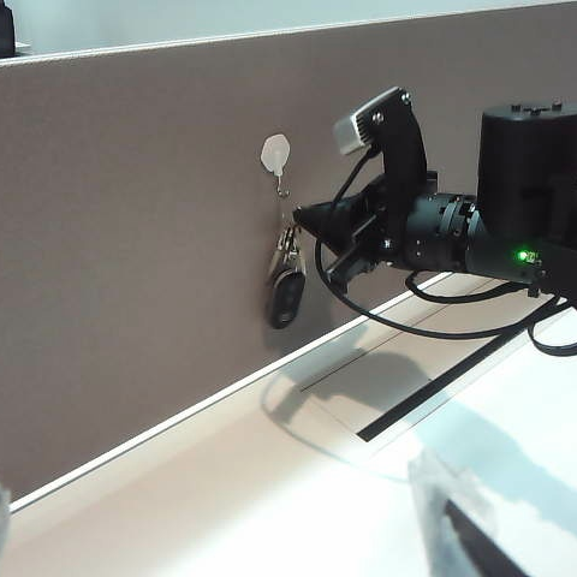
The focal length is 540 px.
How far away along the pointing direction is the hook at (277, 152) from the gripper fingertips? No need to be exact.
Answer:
40 cm.
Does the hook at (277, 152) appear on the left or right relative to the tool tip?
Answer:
Right.
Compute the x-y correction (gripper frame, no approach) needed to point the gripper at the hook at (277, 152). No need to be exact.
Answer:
Right by 2 cm / down by 4 cm.
